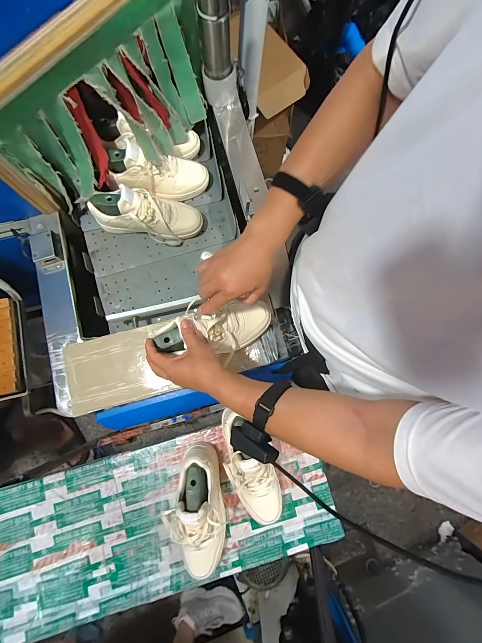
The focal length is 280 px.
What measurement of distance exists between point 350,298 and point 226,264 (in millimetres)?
196

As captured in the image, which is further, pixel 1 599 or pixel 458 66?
pixel 1 599

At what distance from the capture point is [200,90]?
0.69 metres

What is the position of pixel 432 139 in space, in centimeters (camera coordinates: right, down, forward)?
(15.2, -14.4, 22.1)

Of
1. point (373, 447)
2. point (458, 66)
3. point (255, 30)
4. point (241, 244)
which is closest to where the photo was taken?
point (458, 66)

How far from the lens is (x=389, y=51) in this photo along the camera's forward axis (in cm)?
28.9

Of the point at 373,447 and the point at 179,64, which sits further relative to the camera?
the point at 179,64

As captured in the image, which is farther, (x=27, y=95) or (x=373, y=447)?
(x=27, y=95)

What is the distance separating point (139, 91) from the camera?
25.14 inches

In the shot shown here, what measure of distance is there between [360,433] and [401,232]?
0.21m

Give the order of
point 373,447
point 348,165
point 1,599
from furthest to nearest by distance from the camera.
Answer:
point 1,599 > point 348,165 > point 373,447

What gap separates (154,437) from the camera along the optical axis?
1.33 meters

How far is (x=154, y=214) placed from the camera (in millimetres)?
649

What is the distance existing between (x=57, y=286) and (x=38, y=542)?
58.1 cm

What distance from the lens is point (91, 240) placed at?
73.1 cm

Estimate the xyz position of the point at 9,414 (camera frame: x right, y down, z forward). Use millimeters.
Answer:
(-1074, 431, 1295)

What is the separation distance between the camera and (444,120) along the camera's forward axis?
213 mm

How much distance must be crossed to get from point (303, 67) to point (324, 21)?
0.72 meters

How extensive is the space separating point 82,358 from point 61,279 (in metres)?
0.20

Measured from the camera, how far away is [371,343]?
31.2cm

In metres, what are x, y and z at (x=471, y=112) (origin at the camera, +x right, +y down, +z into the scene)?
(0.162, -0.147, 0.196)

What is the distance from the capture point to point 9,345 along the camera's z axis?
2.540 feet

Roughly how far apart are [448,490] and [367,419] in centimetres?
9.4
